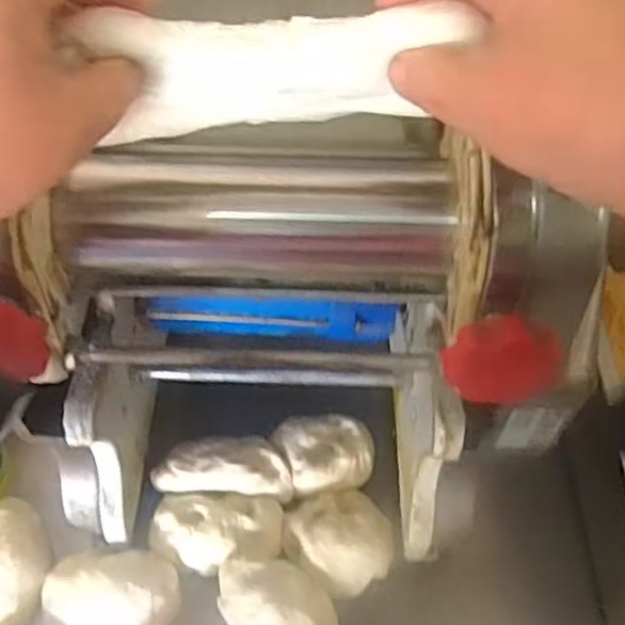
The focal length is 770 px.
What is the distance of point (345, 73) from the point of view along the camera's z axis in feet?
0.94

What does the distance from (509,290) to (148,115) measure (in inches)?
6.25

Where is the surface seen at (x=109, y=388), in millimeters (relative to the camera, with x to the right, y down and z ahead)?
(-127, 48, 475)

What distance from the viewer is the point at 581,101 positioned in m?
0.21

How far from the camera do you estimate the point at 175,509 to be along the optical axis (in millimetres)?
560

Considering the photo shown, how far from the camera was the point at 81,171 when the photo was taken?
353 millimetres

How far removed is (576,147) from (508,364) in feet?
0.35

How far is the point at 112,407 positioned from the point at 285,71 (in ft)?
0.90

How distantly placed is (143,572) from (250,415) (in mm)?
225

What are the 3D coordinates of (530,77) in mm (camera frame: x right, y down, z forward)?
(61, -66, 218)

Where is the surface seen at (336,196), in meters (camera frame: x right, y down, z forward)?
(0.012, -0.058, 0.385)

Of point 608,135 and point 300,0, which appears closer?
point 608,135

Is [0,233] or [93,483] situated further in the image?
[93,483]

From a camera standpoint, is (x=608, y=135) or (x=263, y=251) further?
(x=263, y=251)

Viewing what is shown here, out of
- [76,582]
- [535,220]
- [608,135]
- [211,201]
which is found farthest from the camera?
[76,582]

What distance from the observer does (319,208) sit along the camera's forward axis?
386 millimetres

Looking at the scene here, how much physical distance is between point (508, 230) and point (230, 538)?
0.34 meters

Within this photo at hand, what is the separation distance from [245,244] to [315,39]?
130 mm

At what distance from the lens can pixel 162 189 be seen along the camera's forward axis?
371mm

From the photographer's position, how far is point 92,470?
1.679 ft

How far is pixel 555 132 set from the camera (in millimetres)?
218

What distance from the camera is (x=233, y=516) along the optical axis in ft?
1.83

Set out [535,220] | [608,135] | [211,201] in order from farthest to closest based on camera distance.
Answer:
1. [211,201]
2. [535,220]
3. [608,135]
